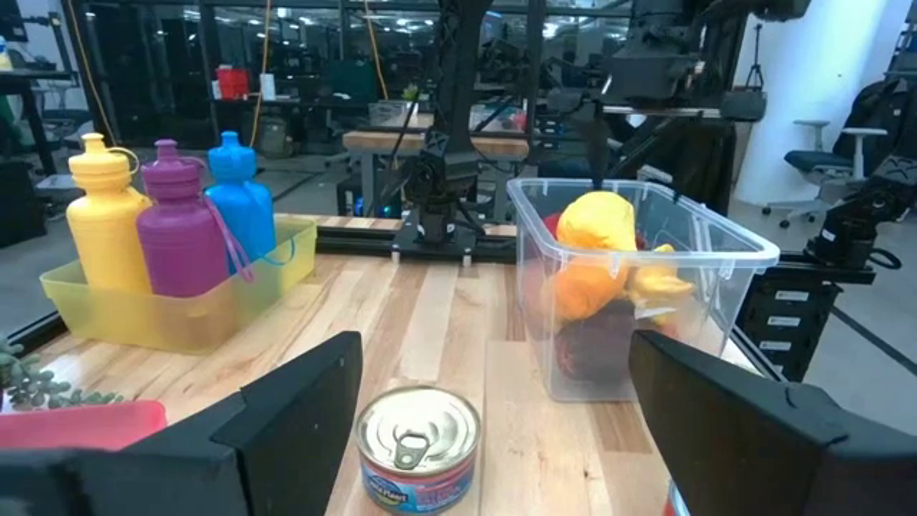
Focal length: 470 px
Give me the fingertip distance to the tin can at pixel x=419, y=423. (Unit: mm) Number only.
240
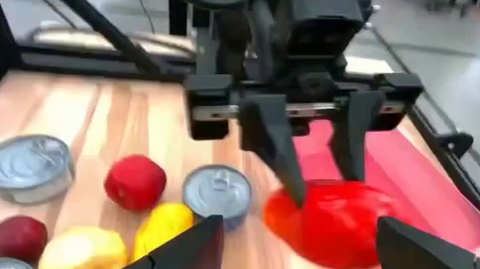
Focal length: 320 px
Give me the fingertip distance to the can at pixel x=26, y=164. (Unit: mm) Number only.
390
